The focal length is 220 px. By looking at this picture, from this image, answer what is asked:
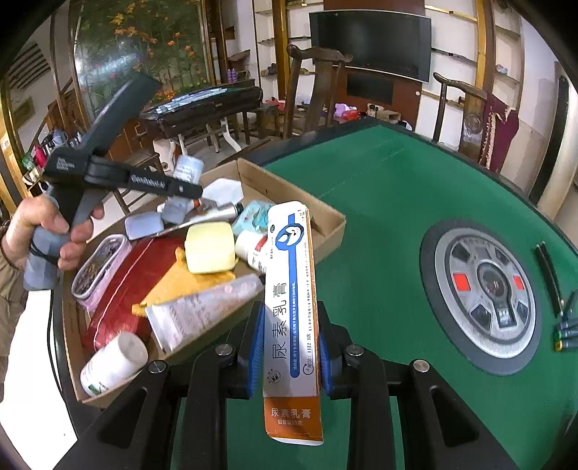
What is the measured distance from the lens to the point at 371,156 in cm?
39.2

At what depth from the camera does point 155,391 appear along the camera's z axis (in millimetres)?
52

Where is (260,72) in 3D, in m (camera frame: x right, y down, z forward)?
(-0.338, -2.386, 2.278)

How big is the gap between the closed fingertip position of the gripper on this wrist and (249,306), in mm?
43

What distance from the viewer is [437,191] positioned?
309 millimetres

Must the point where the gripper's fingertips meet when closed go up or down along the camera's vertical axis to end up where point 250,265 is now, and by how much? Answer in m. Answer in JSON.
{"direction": "up", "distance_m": 0.022}

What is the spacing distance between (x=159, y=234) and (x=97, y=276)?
9.0cm

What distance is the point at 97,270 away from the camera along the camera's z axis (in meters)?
0.178

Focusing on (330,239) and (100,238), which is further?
(100,238)

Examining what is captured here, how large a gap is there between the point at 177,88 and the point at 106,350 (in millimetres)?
3233

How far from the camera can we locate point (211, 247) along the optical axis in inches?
7.53

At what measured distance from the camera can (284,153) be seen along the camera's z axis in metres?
0.401

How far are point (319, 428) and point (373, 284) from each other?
0.153 m

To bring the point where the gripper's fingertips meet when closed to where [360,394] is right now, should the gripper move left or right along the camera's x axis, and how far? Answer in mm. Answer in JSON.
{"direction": "right", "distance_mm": 22}

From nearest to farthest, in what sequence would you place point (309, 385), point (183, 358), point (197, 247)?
point (309, 385)
point (183, 358)
point (197, 247)

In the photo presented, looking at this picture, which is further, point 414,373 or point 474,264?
point 474,264

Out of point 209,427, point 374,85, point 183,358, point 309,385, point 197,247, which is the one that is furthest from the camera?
point 374,85

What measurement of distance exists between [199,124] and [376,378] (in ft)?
5.535

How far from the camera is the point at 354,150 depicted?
16.20 inches

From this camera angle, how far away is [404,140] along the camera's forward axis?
1.552 feet

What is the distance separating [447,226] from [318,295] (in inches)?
8.51

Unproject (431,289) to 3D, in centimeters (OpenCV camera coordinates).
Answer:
(15.0, 4.0, 19.0)

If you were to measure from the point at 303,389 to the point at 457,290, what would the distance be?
0.205m

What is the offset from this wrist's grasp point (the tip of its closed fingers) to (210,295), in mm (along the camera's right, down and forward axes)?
(-60, -1, 34)

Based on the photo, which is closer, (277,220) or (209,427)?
(209,427)

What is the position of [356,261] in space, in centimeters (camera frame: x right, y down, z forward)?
(7.3, 1.2, 22.1)

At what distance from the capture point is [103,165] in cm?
11.0
